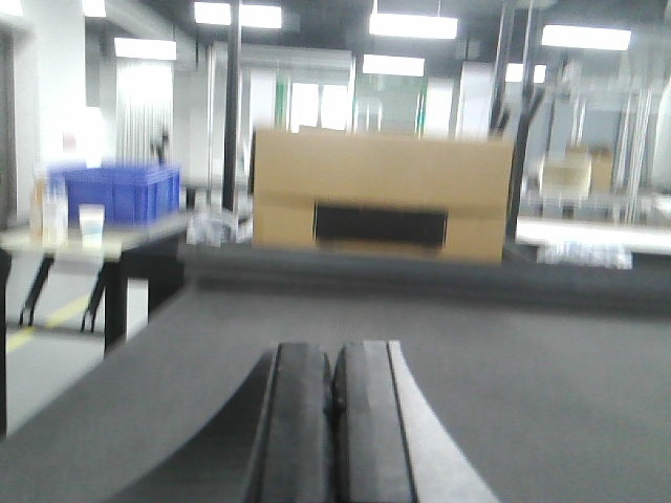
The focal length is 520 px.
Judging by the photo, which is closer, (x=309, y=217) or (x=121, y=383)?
(x=121, y=383)

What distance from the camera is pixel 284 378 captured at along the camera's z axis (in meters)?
0.10

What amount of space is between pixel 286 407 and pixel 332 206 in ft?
2.75

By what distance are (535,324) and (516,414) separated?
0.33 meters

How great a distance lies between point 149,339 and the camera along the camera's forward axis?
683 millimetres

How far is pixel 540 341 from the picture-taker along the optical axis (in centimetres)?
75.3

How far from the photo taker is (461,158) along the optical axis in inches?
35.77

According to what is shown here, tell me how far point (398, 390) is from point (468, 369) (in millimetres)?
583

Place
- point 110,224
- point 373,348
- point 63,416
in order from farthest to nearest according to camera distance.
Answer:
point 110,224
point 63,416
point 373,348

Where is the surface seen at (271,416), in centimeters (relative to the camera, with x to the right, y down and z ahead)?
(-0.8, 3.0, 8.5)

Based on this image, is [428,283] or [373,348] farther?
[428,283]

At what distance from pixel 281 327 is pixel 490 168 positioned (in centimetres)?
46.3

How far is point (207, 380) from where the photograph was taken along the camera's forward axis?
1.857 feet

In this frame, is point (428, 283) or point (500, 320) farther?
point (428, 283)

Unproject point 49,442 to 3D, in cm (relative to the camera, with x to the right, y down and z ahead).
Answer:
(-23.1, 18.0, 44.2)

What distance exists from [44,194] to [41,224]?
0.269 feet

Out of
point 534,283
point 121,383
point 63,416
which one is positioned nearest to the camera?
point 63,416

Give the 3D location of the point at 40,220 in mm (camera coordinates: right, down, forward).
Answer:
(-745, -25, 1381)

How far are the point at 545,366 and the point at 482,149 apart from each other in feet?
1.31

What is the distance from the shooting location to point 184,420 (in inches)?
19.13

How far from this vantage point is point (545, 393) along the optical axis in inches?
22.90

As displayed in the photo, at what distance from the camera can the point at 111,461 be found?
41.9 cm

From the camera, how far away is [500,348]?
0.71 m
